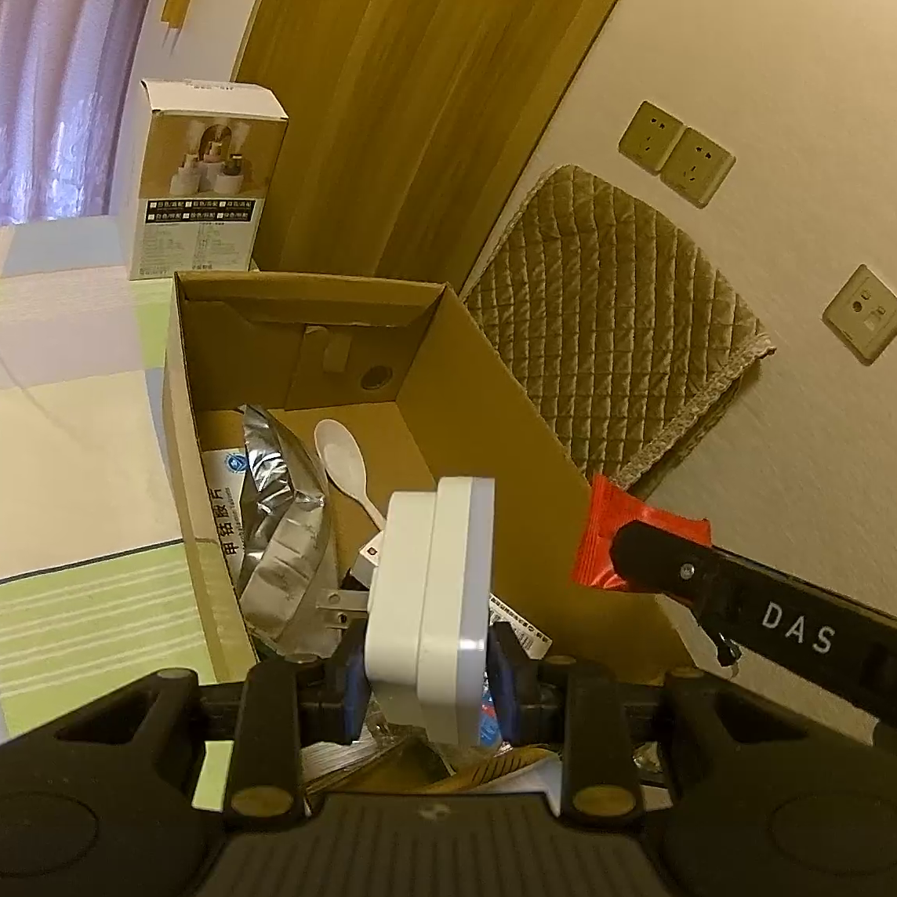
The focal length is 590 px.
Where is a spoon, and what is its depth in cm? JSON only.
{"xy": [337, 448], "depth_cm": 45.1}
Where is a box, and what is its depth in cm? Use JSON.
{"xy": [194, 196], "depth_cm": 46.8}
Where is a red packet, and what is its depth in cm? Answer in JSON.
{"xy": [611, 507], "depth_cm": 22.7}
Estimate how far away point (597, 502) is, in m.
0.229
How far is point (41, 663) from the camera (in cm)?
27.6
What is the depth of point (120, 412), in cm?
40.8
